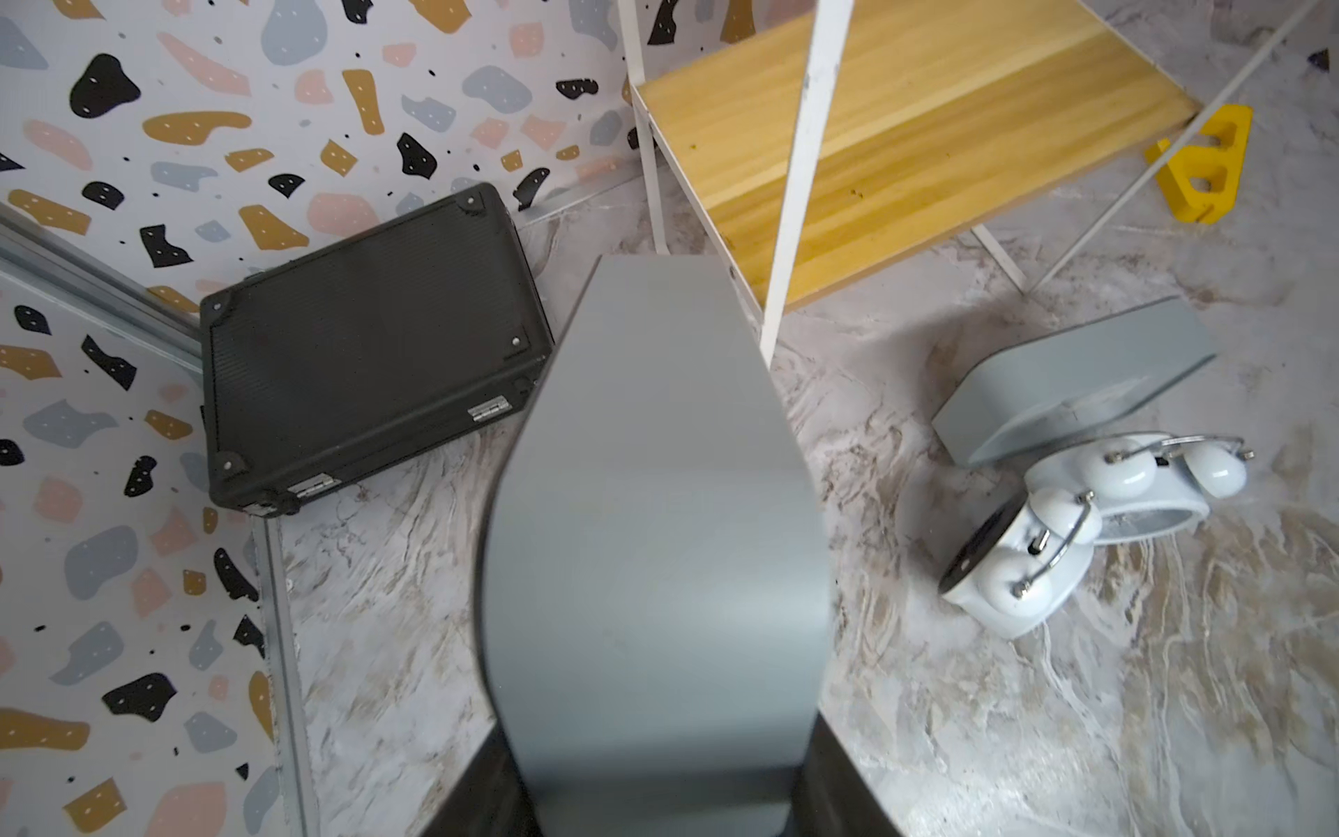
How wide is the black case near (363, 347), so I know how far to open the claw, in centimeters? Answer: Roughly 29.6cm.
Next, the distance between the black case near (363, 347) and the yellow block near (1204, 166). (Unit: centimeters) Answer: Straight line: 77.9cm.
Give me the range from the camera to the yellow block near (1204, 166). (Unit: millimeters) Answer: Approximately 436mm.
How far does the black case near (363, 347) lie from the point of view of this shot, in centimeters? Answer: The black case near (363, 347) sits about 40.4cm away.
